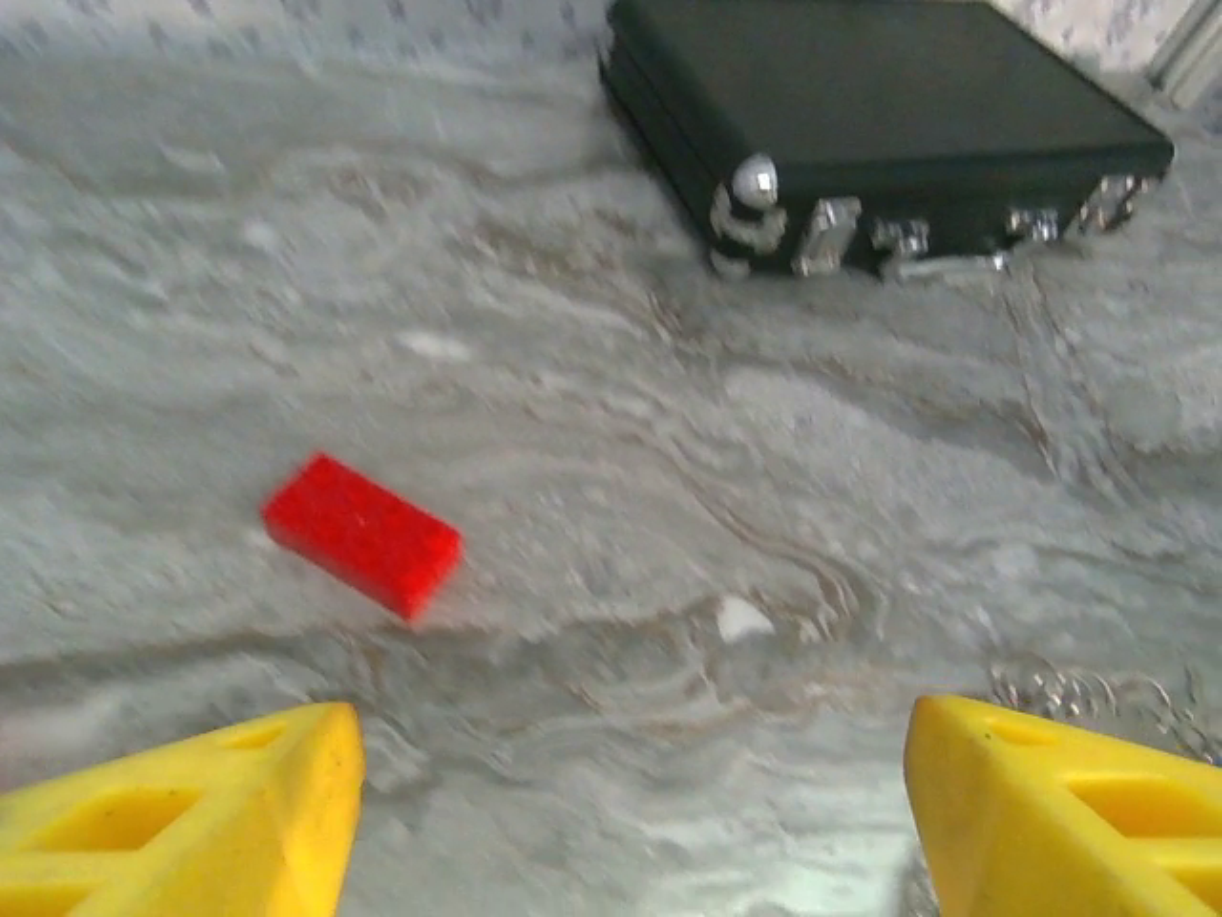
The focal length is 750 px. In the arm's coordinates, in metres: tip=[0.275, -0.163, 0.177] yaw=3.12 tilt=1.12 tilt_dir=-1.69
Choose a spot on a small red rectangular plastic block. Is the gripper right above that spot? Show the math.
Small red rectangular plastic block: at (365, 533)
Where the gripper would land: (525, 915)
Error right in the image: about -0.065 m
Error up in the image: about 0.109 m
Image right, in the arm's axes = (cos(yaw), sin(yaw)) = (cos(3.12), sin(3.12)) = (-1.000, 0.022)
Image up, in the arm's axes = (-sin(yaw), cos(yaw)) = (-0.022, -1.000)
Move = error right * image right + error up * image up = -0.065 * (-1.000, 0.022) + 0.109 * (-0.022, -1.000) = (0.063, -0.110) m
New position = tip + move = (0.275, -0.163) + (0.063, -0.110) = (0.338, -0.273) m
Distance to move = sqrt(0.063^2 + (-0.110)^2) = 0.127 m
Lined up (within 0.02 m)? 0.127 >= 0.02, so no
